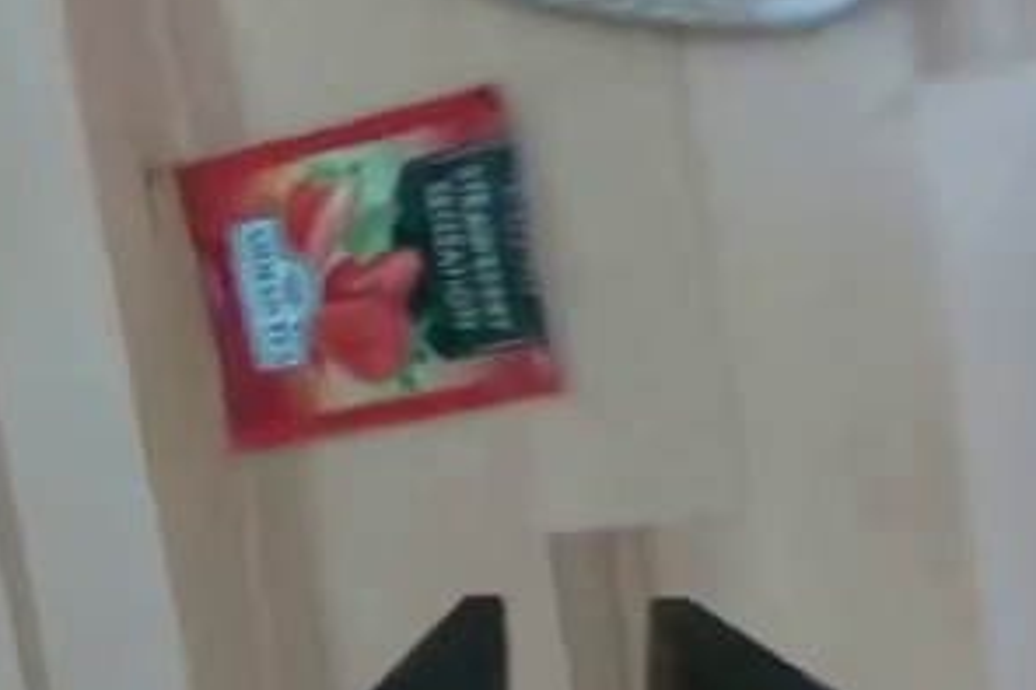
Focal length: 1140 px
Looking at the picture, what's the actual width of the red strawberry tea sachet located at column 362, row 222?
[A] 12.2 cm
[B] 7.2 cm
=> B
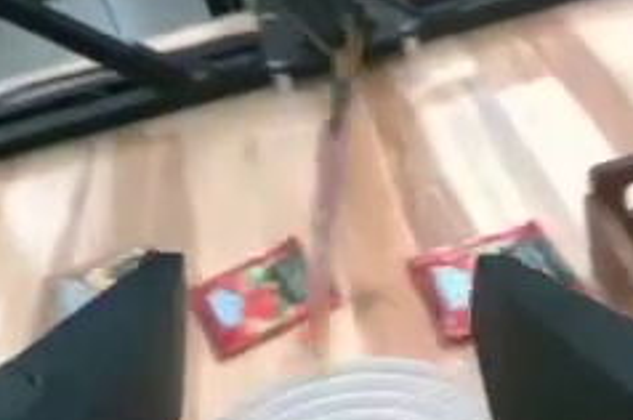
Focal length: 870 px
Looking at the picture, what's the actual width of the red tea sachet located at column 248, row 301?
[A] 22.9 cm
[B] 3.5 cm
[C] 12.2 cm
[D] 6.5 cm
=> D
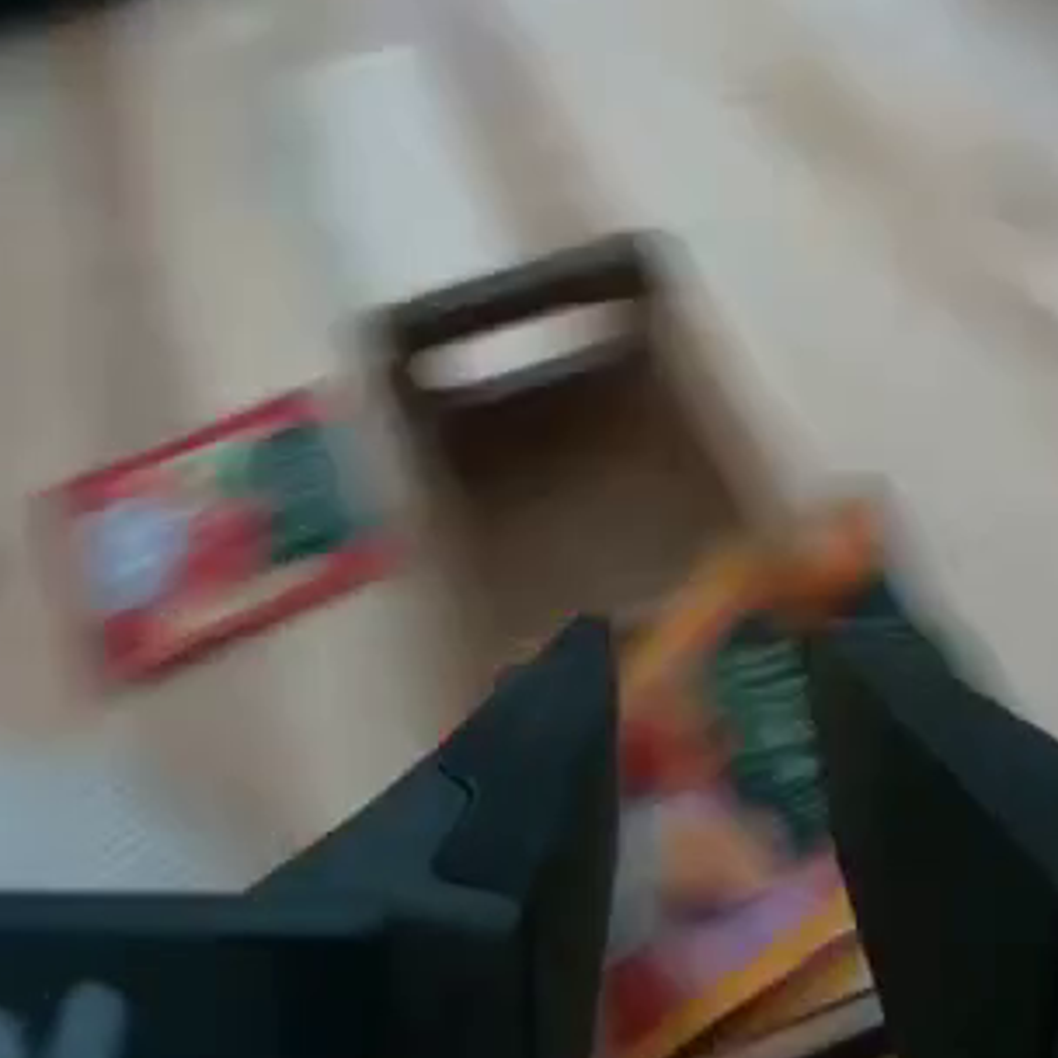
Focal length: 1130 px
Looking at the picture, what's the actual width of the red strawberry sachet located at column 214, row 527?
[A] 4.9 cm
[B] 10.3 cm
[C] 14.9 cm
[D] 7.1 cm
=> D
